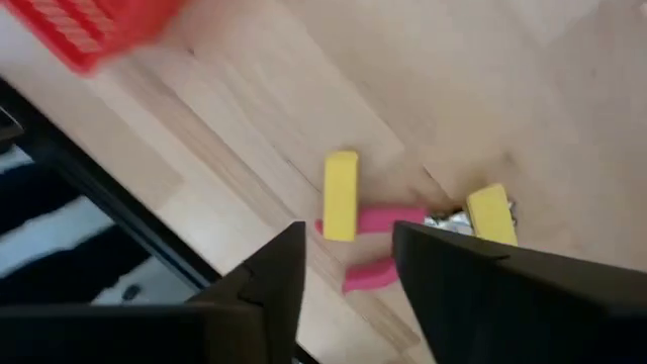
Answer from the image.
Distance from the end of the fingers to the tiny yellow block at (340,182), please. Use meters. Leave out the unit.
0.098
